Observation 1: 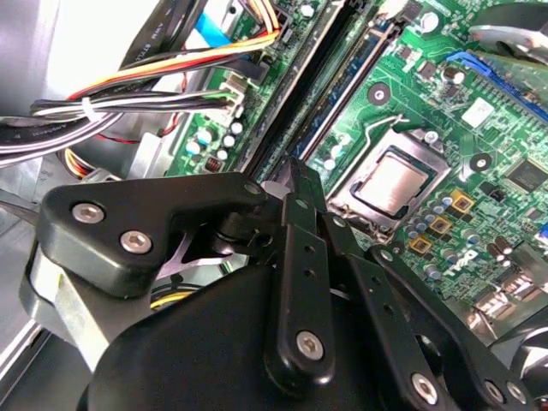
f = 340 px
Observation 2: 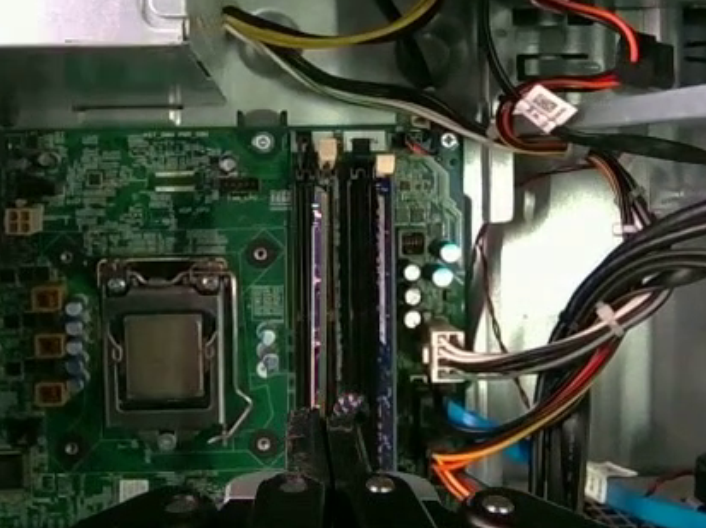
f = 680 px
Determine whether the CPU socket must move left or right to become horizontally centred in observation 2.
Right
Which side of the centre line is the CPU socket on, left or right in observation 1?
Right
